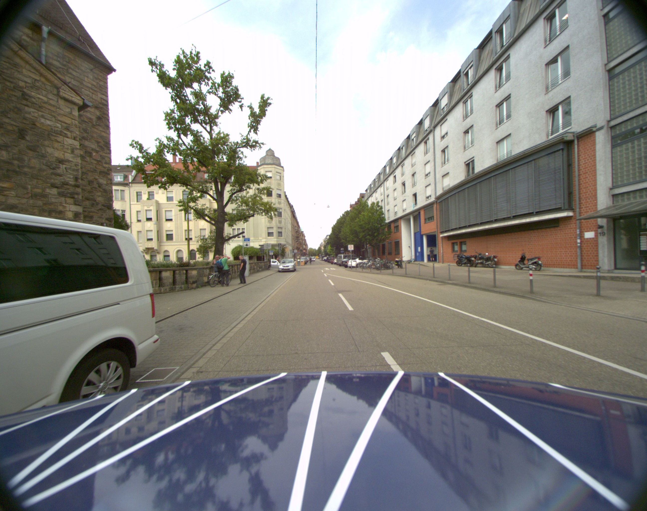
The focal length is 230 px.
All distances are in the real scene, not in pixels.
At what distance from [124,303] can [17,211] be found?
24.7 feet

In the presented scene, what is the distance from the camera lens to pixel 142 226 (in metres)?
40.3

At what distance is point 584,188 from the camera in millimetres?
11738

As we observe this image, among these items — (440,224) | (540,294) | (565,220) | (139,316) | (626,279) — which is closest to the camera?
(139,316)

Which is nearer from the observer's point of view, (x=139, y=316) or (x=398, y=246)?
(x=139, y=316)

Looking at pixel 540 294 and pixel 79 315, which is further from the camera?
pixel 540 294

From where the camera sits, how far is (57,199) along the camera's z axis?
23.1ft

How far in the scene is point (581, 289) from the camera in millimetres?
8041

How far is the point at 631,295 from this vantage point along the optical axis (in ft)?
23.0

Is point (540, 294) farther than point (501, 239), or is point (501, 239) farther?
point (501, 239)

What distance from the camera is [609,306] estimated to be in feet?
20.3

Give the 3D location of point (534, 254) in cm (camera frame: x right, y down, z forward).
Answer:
(1338, -21, 1453)

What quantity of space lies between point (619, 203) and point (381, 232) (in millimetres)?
28643

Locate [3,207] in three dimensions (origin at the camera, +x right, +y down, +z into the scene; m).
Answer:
(-8.64, -1.36, 6.11)

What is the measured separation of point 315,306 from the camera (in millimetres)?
7745

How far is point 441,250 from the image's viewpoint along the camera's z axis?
24.8m

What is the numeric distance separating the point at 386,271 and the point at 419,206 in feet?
46.2

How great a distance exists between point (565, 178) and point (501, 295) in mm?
9311

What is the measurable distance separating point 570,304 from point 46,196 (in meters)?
15.9

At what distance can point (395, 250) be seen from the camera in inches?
1553

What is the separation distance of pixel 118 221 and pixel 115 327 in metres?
16.3

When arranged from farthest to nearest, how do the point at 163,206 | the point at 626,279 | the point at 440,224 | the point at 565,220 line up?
1. the point at 163,206
2. the point at 440,224
3. the point at 565,220
4. the point at 626,279

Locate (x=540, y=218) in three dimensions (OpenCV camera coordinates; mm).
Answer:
(12770, -2363, 13480)
